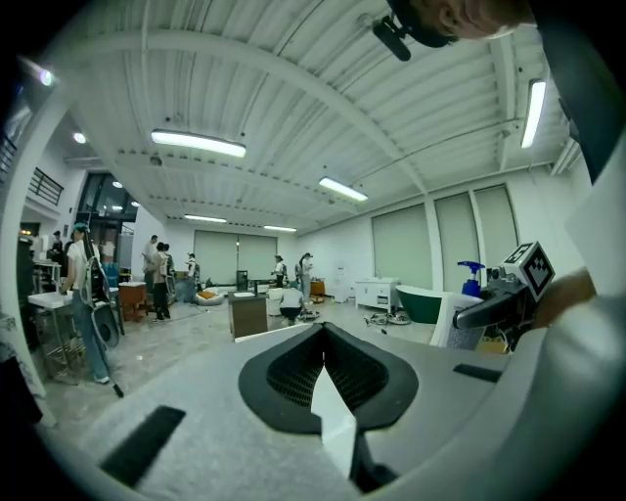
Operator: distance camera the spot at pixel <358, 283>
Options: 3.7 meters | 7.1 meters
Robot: 3.7 meters
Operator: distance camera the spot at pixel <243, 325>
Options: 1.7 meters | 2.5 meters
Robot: 1.7 meters
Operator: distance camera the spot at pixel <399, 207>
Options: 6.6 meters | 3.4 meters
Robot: 3.4 meters
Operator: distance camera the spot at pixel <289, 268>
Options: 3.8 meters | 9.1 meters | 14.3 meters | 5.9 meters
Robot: 5.9 meters
